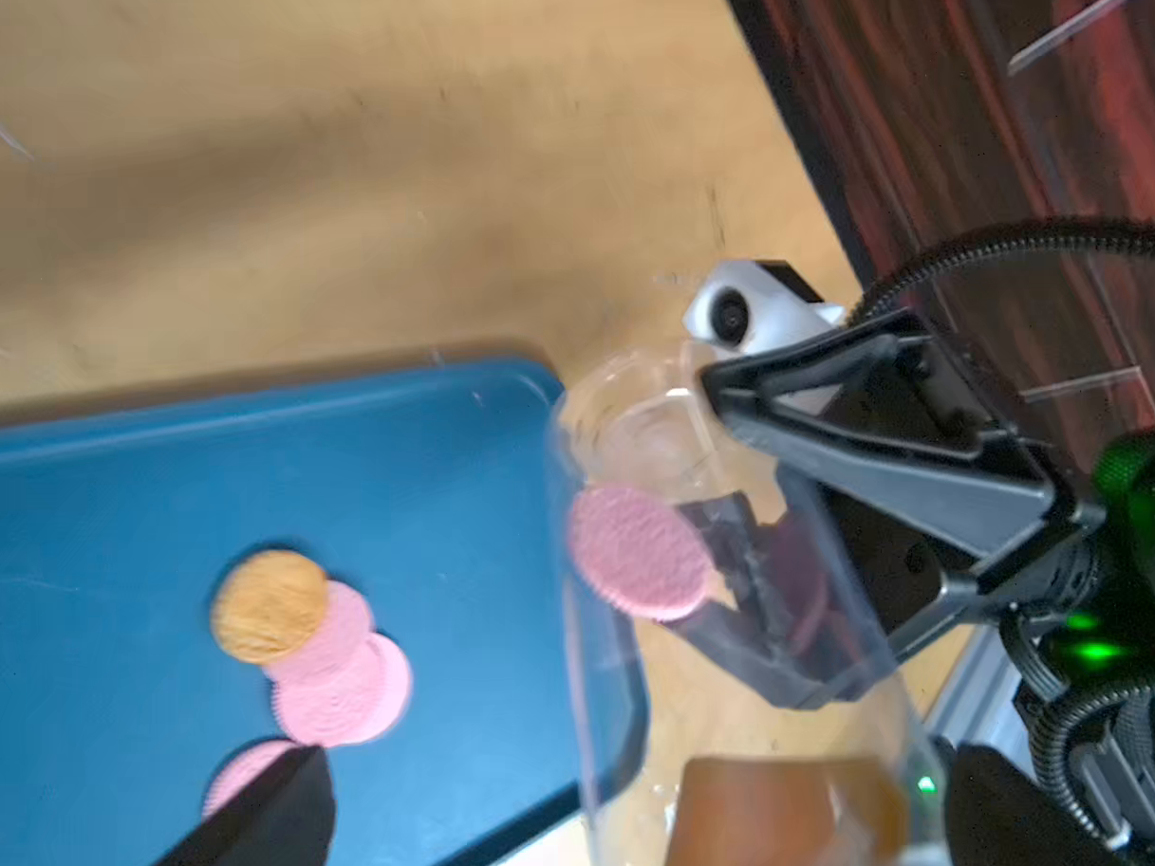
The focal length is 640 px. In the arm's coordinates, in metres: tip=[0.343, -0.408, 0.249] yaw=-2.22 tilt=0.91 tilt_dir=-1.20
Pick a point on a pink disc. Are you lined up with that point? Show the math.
Pink disc: pixel (328, 652)
Going straight down, the gripper lands at: (339, 670)
Gap right in the picture: about -0.005 m
Gap up in the picture: about 0.007 m
Picture right, in the arm's axes = (cos(yaw), sin(yaw)) = (cos(-2.22), sin(-2.22)) = (-0.605, -0.797)
Picture up, in the arm's axes = (-sin(yaw), cos(yaw)) = (0.797, -0.605)
Move = gap right * picture right + gap up * picture up = -0.005 * (-0.605, -0.797) + 0.007 * (0.797, -0.605) = (0.009, 0.000) m
New position = tip + move = (0.343, -0.408) + (0.009, 0.000) = (0.352, -0.408) m
Length of the move = sqrt(0.009^2 + 0.000^2) = 0.009 m
Lined up (within 0.02 m)? 0.009 < 0.02, so yes
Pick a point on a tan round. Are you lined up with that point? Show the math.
Tan round: pixel (271, 596)
Going straight down, the gripper lands at: (339, 670)
Gap right in the picture: about -0.030 m
Gap up in the picture: about 0.029 m
Picture right, in the arm's axes = (cos(yaw), sin(yaw)) = (cos(-2.22), sin(-2.22)) = (-0.605, -0.797)
Picture up, in the arm's axes = (-sin(yaw), cos(yaw)) = (0.797, -0.605)
Move = gap right * picture right + gap up * picture up = -0.030 * (-0.605, -0.797) + 0.029 * (0.797, -0.605) = (0.041, 0.006) m
New position = tip + move = (0.343, -0.408) + (0.041, 0.006) = (0.384, -0.402) m
Length of the move = sqrt(0.041^2 + 0.006^2) = 0.041 m
Lined up (within 0.02 m)? 0.041 >= 0.02, so no
